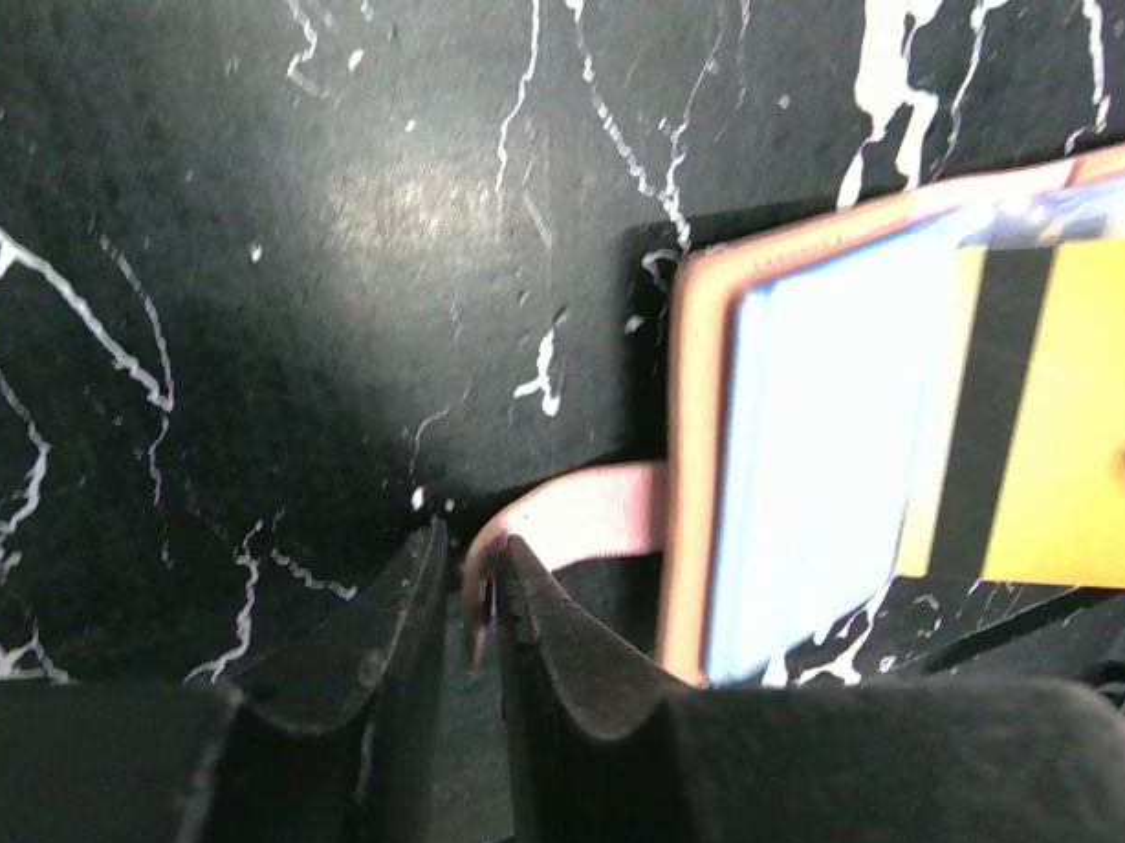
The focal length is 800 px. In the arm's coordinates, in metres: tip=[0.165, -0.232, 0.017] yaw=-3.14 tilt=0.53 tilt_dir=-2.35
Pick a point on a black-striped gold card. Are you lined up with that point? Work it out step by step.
Black-striped gold card: at (1081, 415)
Going straight down, the gripper lands at: (460, 533)
Error right in the picture ~ 0.131 m
Error up in the picture ~ 0.014 m
Picture right, in the arm's axes = (cos(yaw), sin(yaw)) = (cos(-3.14), sin(-3.14)) = (-1.000, -0.002)
Picture up, in the arm's axes = (-sin(yaw), cos(yaw)) = (0.002, -1.000)
Move = error right * picture right + error up * picture up = 0.131 * (-1.000, -0.002) + 0.014 * (0.002, -1.000) = (-0.131, -0.014) m
New position = tip + move = (0.165, -0.232) + (-0.131, -0.014) = (0.034, -0.246) m
Length of the move = sqrt((-0.131)**2 + (-0.014)**2) = 0.132 m
Lined up (within 0.02 m)? 0.132 >= 0.02, so no
